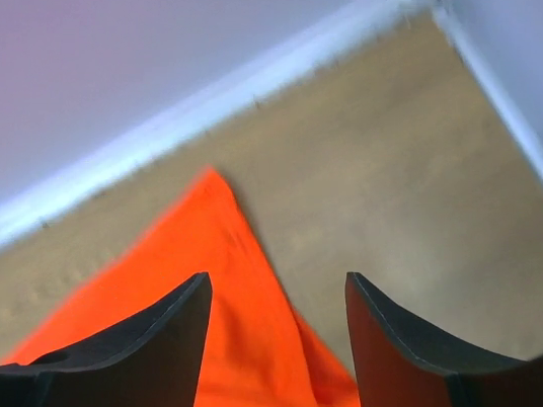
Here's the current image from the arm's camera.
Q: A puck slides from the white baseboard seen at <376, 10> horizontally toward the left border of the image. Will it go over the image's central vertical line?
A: yes
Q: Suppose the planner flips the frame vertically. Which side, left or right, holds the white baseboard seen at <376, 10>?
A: right
